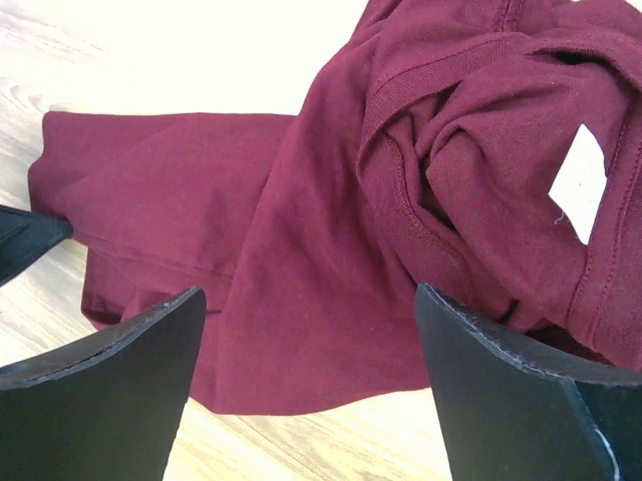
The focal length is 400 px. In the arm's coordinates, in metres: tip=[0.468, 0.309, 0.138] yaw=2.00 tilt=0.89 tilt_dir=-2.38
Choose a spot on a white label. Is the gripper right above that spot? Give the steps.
White label: at (578, 187)
Where the gripper would land: (354, 275)
Offset right in the image ≈ 0.091 m
Offset up in the image ≈ 0.038 m
Image right, in the arm's axes = (cos(yaw), sin(yaw)) = (cos(2.00), sin(2.00)) = (-0.416, 0.909)
Image up, in the arm's axes = (-sin(yaw), cos(yaw)) = (-0.909, -0.416)
Move = offset right × image right + offset up × image up = 0.091 × (-0.416, 0.909) + 0.038 × (-0.909, -0.416) = (-0.072, 0.067) m
New position = tip + move = (0.468, 0.309) + (-0.072, 0.067) = (0.396, 0.376) m
Distance to move = √((-0.072)² + 0.067²) = 0.098 m
Lined up (within 0.02 m)? 0.098 ≥ 0.02, so no
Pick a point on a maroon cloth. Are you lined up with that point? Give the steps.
Maroon cloth: at (408, 175)
Where the gripper would land: (354, 275)
Offset right in the image ≈ 0.030 m
Offset up in the image ≈ 0.047 m
Image right, in the arm's axes = (cos(yaw), sin(yaw)) = (cos(2.00), sin(2.00)) = (-0.416, 0.909)
Image up, in the arm's axes = (-sin(yaw), cos(yaw)) = (-0.909, -0.416)
Move = offset right × image right + offset up × image up = 0.030 × (-0.416, 0.909) + 0.047 × (-0.909, -0.416) = (-0.055, 0.008) m
New position = tip + move = (0.468, 0.309) + (-0.055, 0.008) = (0.413, 0.317) m
Distance to move = √((-0.055)² + 0.008²) = 0.056 m
Lined up (within 0.02 m)? 0.056 ≥ 0.02, so no
